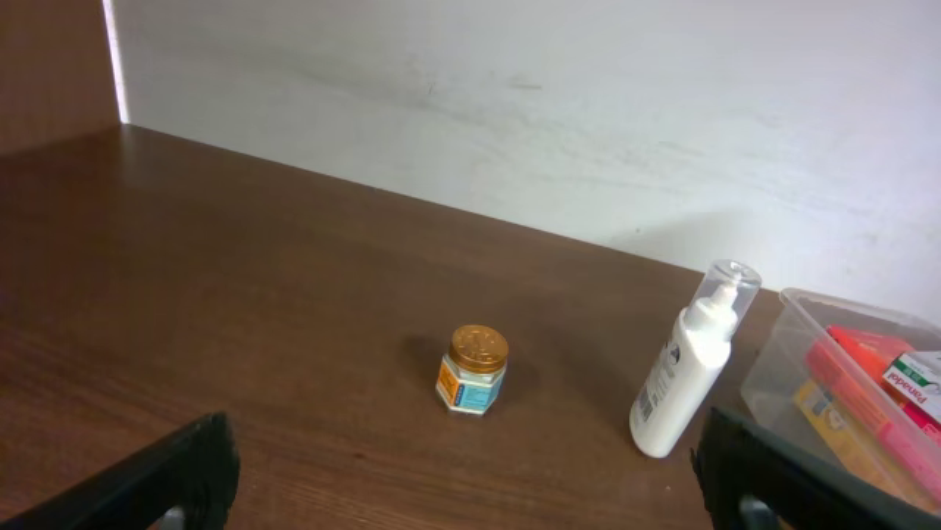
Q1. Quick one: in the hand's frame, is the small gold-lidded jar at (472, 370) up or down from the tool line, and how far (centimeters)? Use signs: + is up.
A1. -12.5

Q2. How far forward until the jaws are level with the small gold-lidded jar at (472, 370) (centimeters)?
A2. 17.9

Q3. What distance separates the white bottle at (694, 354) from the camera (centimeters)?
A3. 29.0

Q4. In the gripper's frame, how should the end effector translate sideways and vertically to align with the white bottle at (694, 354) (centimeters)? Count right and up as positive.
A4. (13.5, -10.3)

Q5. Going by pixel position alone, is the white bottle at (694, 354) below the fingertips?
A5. no

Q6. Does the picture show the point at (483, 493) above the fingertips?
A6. no

